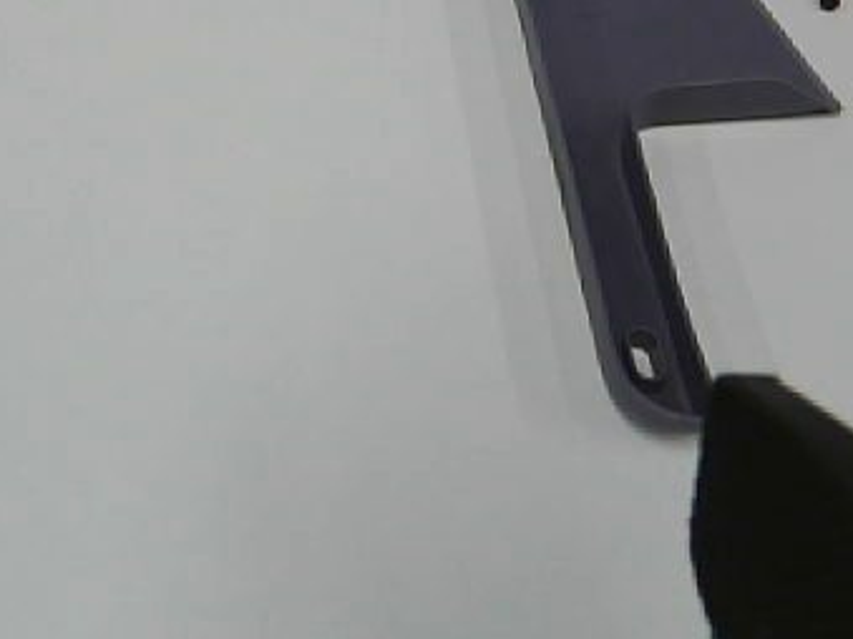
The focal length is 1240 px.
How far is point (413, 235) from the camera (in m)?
0.449
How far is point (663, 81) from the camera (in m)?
0.490
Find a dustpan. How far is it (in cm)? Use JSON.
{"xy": [640, 46], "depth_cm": 50.3}
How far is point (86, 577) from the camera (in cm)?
36.9
